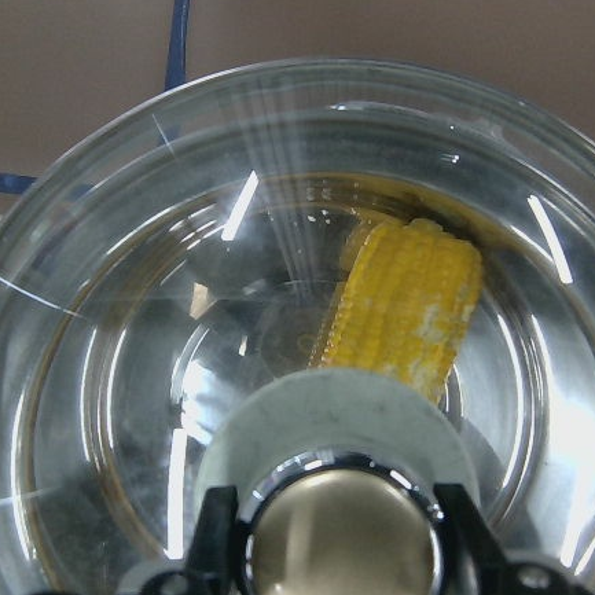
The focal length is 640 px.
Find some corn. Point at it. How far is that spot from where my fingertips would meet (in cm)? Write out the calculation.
Where the fingertips would meet: pixel (335, 524), depth ≈ 16.0 cm
Corn: pixel (411, 293), depth ≈ 24.1 cm
Ahead = object depth - fingertip depth = 24.1 - 16.0 = 8.1 cm
Right of the fingertips ≈ 3.4 cm
Down from the fingertips ≈ -5.7 cm
Distance = √(ahead² + right² + down²) = √(8.1² + 3.4² + (-5.7)²) = 10.5 cm
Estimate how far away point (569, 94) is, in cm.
32.2
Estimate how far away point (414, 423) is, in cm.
15.4
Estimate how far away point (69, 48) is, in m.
0.321
